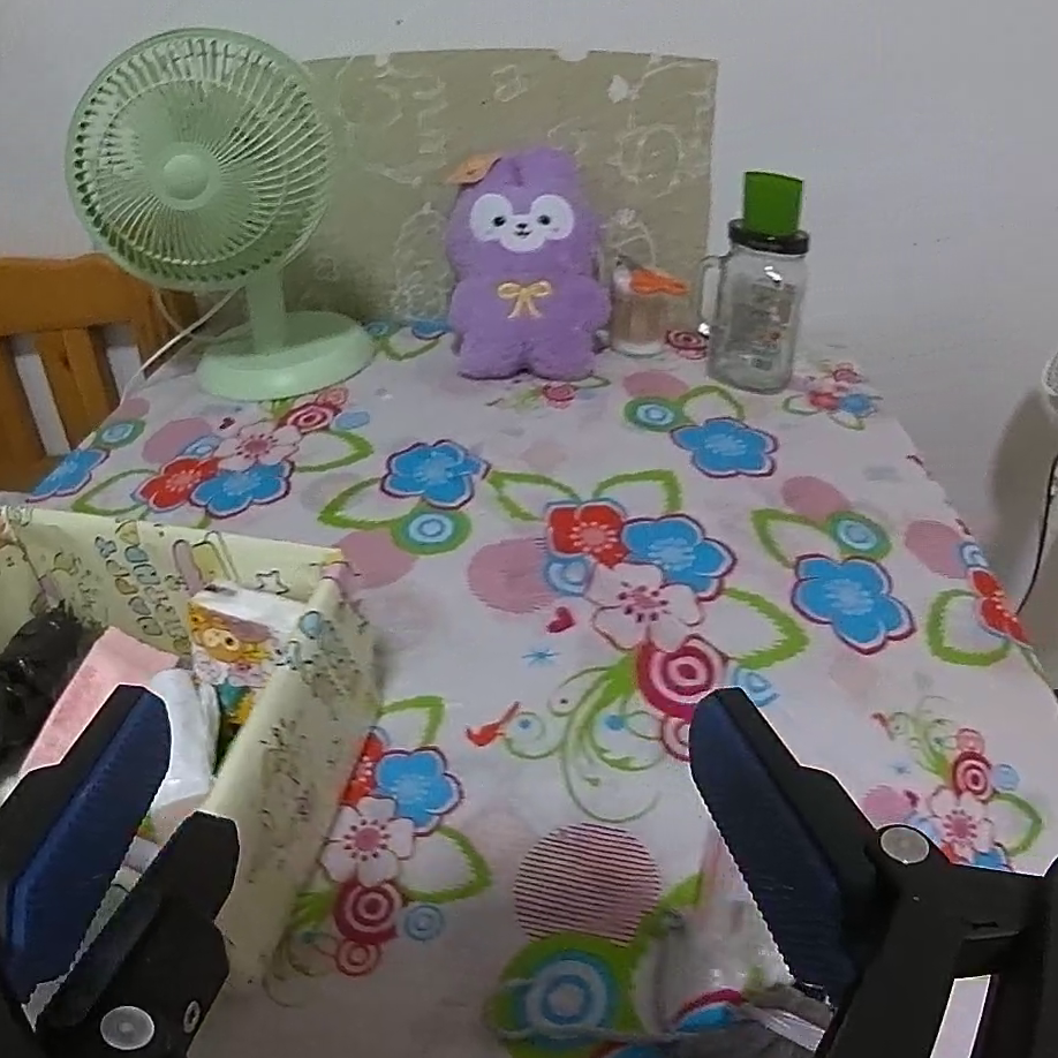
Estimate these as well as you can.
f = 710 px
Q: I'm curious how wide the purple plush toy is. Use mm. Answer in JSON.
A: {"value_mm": 122}
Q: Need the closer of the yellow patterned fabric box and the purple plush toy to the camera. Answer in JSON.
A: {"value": "yellow patterned fabric box"}
